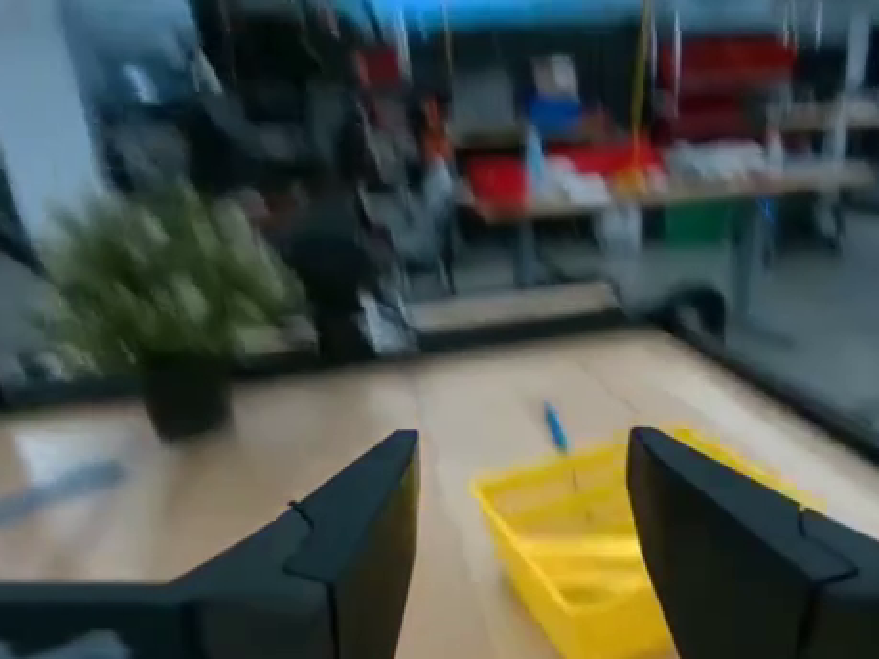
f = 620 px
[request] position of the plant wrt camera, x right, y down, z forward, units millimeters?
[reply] -216, -50, 458
